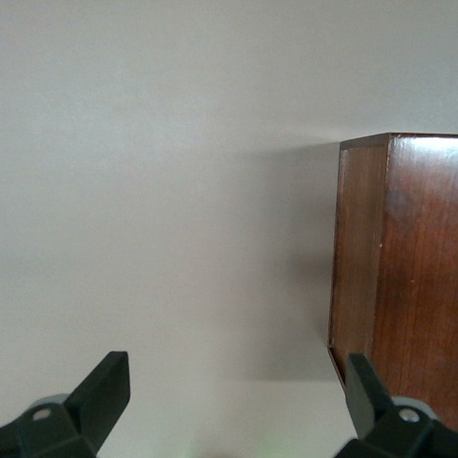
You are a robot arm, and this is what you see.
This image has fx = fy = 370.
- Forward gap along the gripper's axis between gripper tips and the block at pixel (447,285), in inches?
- 9.1 in.
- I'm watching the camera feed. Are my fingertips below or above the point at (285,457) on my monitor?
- Above.
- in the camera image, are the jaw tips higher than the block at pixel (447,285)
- No.
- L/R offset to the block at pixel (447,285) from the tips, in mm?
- 210 mm right.
